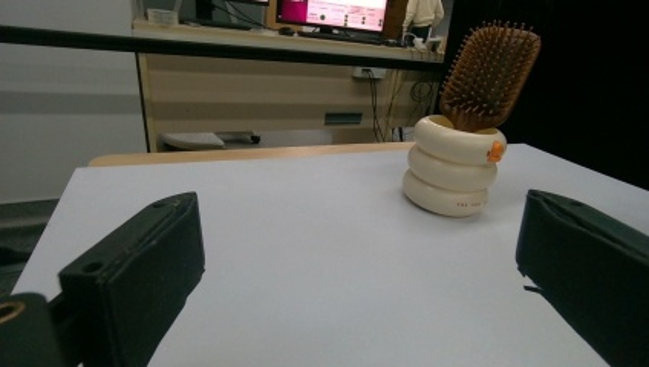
camera-nearest of the cream ribbed cup and point (293, 37): The cream ribbed cup.
distance camera to point (369, 106): 171.2 centimetres.
pixel of the brown wooden hairbrush: (489, 75)
